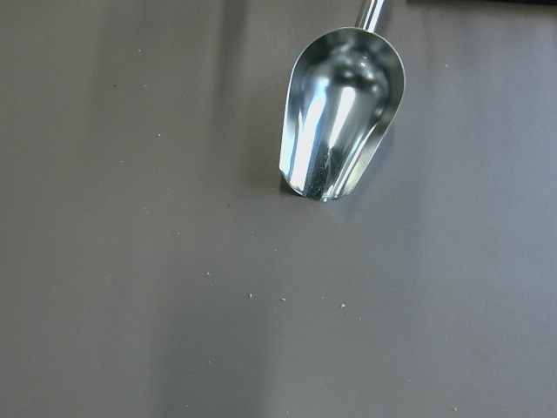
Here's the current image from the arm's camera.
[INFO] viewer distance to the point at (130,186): 14.8 inches
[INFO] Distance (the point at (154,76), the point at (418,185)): 10.8 inches
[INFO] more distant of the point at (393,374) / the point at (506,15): the point at (506,15)
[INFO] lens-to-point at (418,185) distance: 14.3 inches
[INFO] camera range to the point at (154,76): 15.6 inches
